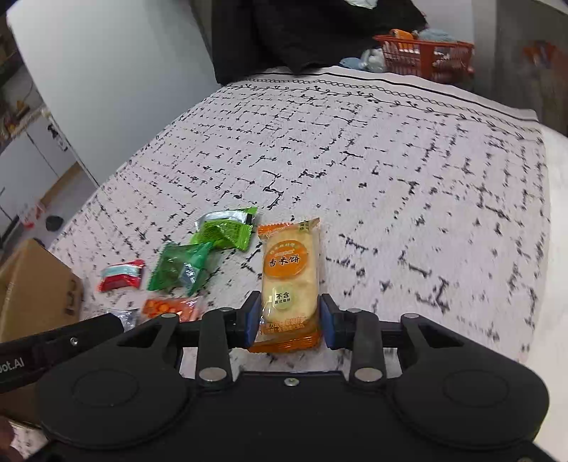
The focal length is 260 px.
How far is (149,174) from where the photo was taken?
373 millimetres

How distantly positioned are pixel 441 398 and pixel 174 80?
162.9cm

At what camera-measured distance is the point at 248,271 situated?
0.694 feet

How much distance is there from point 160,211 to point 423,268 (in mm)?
295

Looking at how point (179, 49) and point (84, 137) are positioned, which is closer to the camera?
point (84, 137)

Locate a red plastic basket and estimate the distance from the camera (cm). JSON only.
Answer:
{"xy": [426, 57], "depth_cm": 32.2}

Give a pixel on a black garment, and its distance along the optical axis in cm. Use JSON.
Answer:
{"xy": [302, 28], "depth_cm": 39.5}

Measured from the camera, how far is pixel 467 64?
13.89 inches

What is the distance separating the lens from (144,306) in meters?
0.20

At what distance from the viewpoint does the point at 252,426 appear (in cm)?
4.1

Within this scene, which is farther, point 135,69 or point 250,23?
point 135,69

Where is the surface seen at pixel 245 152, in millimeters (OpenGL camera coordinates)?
(-59, 106, -325)

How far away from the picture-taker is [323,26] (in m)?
0.41

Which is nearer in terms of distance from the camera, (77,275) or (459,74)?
(77,275)

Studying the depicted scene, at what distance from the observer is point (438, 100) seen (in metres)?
0.30

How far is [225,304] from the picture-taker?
0.20 metres

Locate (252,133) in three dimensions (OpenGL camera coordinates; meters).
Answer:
(-0.056, 0.143, -0.353)

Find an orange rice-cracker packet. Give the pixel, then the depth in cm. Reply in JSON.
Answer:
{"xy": [289, 269], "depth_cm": 14.8}

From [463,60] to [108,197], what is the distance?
2.282 feet

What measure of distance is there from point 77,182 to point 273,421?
8.153 feet
